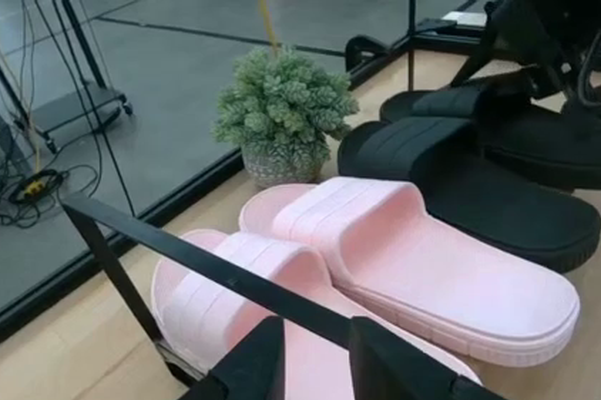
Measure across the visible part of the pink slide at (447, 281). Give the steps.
Actual size ≈ 23.7 cm
Edge pixels: (291, 185), (560, 351)
Apparent size = sqrt((560 - 291)^2 + (351 - 185)^2) = 316 px
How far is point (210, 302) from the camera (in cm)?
28.2
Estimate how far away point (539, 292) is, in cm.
27.9
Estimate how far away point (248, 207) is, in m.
0.392
